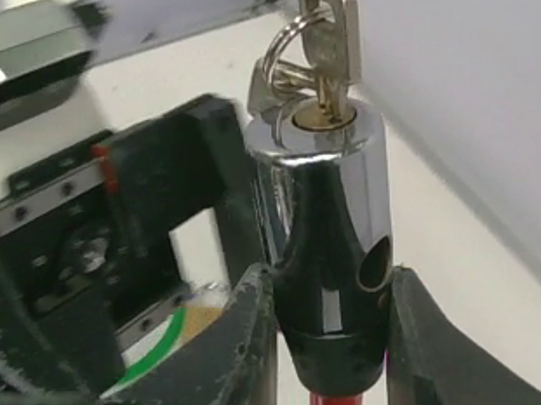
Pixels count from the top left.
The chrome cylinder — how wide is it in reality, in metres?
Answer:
About 0.023 meters, judging by the image.
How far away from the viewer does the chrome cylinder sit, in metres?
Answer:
It's roughly 0.118 meters from the lens.
